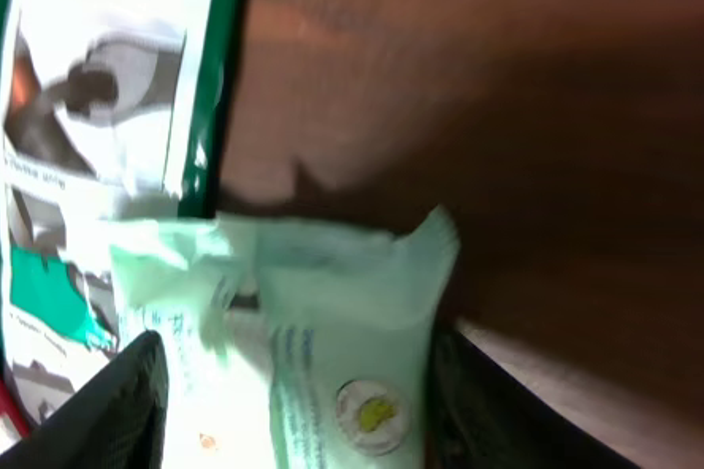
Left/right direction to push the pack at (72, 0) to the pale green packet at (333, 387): right.
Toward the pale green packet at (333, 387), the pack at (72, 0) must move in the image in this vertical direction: down.
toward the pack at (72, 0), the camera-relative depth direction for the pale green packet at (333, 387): farther
